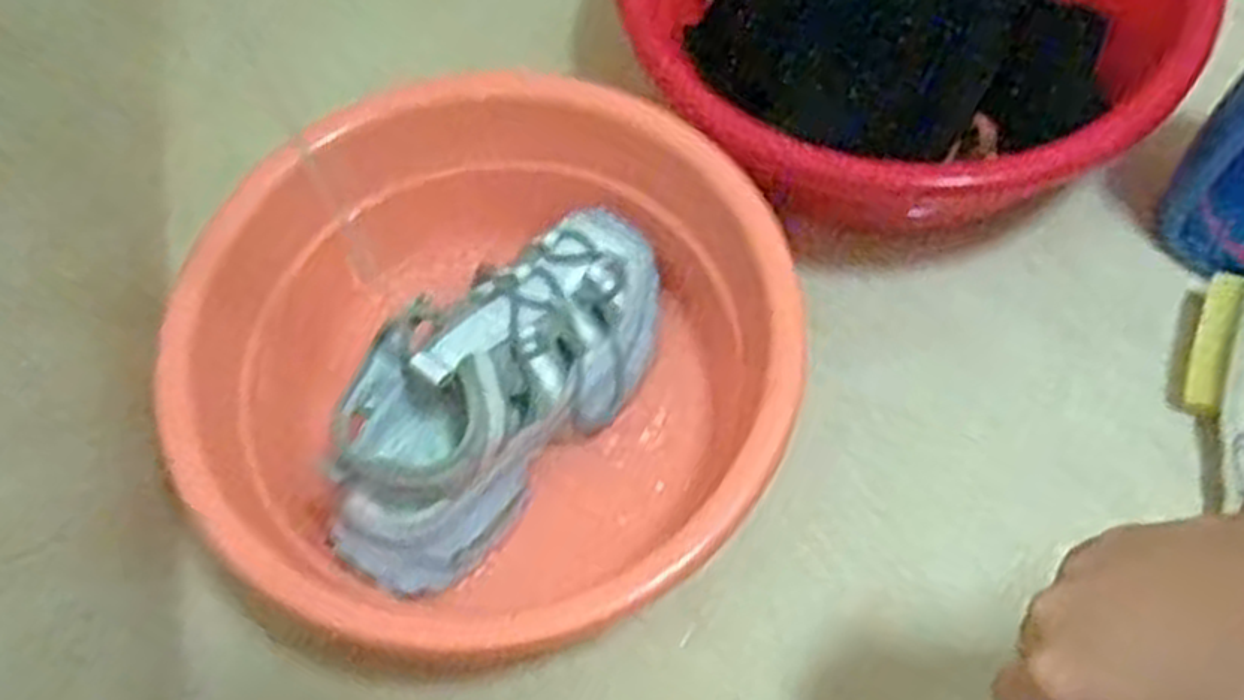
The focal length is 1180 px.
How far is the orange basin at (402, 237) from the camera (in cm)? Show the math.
Opposite edges: (157, 356), (808, 356)
Physical size: about 38.2 cm
Size in pixels = 808 - 157 = 651 px
Distance from the camera = focal length * physical size / size in pixels = 1180 * 38.2 / 651 = 69.2 cm
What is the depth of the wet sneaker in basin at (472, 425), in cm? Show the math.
Opposite edges: (640, 230), (335, 555)
Physical size: about 26.1 cm
Size in pixels = sqrt((640 - 335)^2 + (555 - 230)^2) = 446 px
Distance from the camera = focal length * physical size / size in pixels = 1180 * 26.1 / 446 = 69.1 cm
